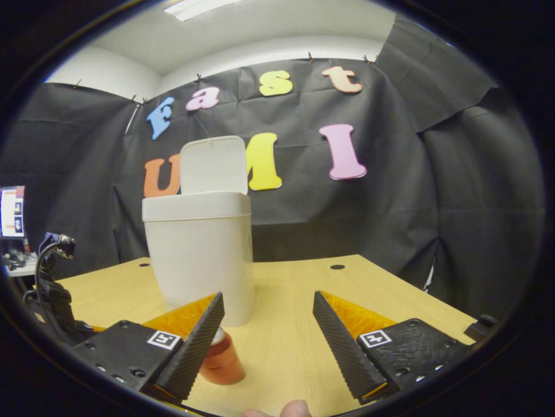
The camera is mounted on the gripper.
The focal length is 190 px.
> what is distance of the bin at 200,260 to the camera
27.8 cm
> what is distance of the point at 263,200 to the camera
80.4 cm
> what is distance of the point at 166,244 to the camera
27.1 cm
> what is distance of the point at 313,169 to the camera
77.1 cm
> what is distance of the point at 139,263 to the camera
68.6 cm
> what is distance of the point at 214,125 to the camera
88.1 cm
